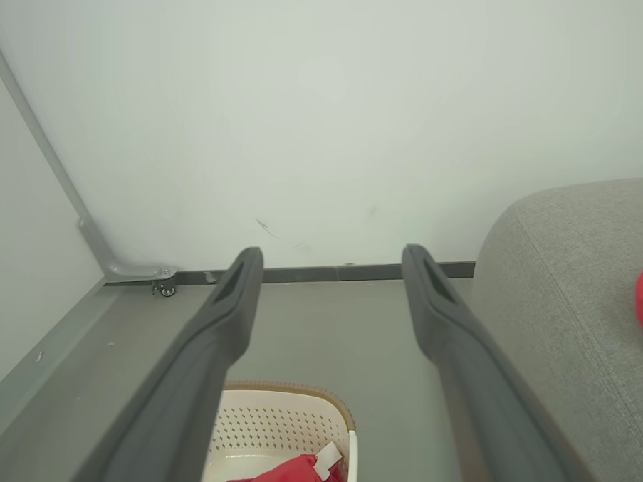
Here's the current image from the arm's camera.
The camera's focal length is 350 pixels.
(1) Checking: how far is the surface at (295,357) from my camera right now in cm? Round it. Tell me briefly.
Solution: The surface at (295,357) sits 78cm from the camera.
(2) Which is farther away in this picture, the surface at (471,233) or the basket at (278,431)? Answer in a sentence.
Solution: Of the surface at (471,233) and the basket at (278,431), the more remote from the camera is the surface at (471,233).
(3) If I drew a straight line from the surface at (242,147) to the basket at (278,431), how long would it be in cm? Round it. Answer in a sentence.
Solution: The surface at (242,147) and the basket at (278,431) sit about 60cm from each other.
